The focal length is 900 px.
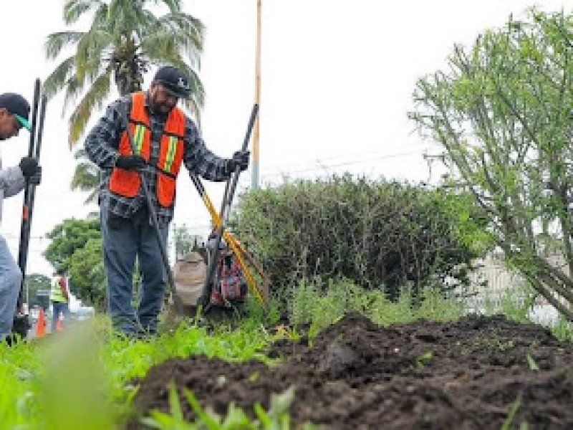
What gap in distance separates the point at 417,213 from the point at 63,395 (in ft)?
25.1

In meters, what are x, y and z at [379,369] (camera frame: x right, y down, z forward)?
(0.30, 0.49, 2.86)

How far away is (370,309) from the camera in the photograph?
642 cm

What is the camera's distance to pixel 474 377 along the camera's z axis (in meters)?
2.46

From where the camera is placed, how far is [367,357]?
9.50 ft

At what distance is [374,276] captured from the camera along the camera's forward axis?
786 cm

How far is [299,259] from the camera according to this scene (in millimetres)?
8039

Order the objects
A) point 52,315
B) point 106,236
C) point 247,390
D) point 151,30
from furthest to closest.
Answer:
point 151,30 > point 52,315 > point 106,236 > point 247,390

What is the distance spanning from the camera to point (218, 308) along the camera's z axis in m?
7.61

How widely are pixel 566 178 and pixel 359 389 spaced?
9.16 feet

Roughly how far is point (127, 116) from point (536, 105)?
9.55 feet

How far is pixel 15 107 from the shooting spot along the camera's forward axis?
21.3 ft

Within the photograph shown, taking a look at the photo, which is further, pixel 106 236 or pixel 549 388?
pixel 106 236

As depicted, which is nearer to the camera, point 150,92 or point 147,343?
point 147,343

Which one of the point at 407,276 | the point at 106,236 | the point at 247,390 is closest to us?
the point at 247,390

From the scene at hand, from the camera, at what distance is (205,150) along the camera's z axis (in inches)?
270

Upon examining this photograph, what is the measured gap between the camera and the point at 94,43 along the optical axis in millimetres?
30750

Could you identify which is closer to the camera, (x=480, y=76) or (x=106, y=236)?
(x=480, y=76)

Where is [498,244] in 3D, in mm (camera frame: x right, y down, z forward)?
(1180, 162, 4992)

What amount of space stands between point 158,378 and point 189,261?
19.1ft

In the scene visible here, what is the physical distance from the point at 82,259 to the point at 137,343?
39006mm

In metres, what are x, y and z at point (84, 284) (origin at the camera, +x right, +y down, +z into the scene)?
(-8.63, 2.98, 38.22)

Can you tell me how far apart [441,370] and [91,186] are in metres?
41.3
